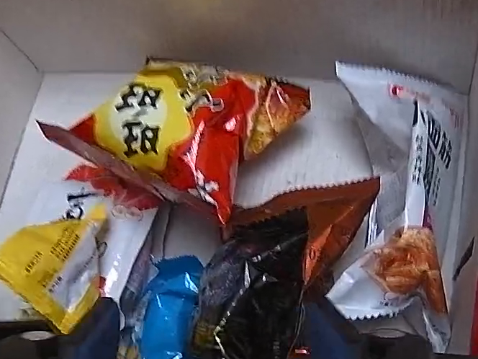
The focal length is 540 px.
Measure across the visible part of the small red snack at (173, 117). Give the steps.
Actual size ≈ 6.3 cm
Edges: (142, 186), (198, 64)
Size in the image = √((198 - 142)² + (186 - 64)²) = 134 px
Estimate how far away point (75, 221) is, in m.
0.237
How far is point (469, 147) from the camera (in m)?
0.227
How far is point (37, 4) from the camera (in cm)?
28.0
